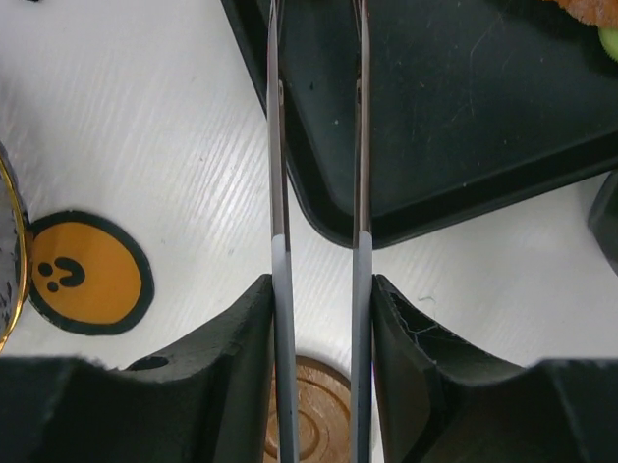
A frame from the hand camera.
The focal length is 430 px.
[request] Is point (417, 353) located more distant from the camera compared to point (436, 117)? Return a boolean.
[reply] False
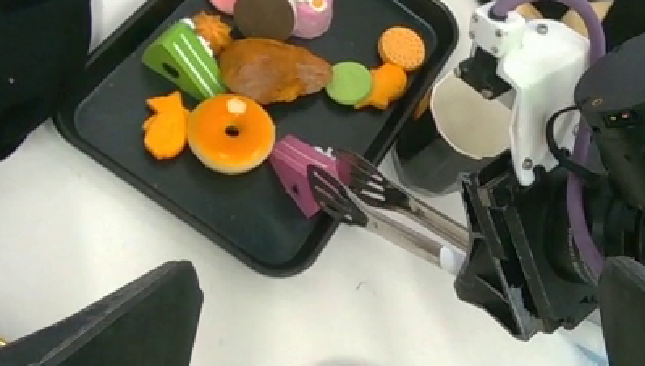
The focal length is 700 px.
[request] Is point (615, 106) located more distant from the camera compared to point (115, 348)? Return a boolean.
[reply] True
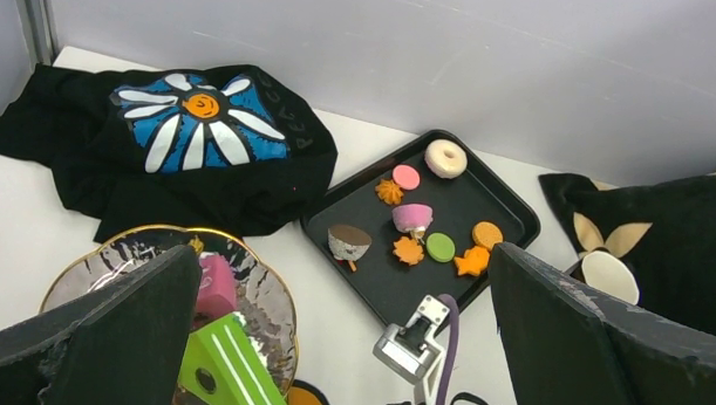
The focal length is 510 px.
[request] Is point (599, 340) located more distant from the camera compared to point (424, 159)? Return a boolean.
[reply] False
